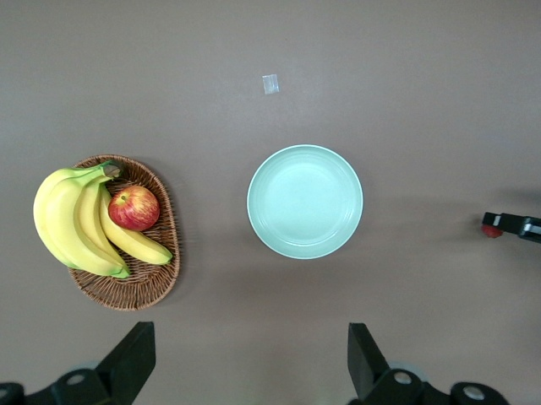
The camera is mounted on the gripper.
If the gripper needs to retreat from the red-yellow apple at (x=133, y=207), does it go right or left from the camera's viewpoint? right
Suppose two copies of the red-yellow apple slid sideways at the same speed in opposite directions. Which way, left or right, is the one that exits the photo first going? left
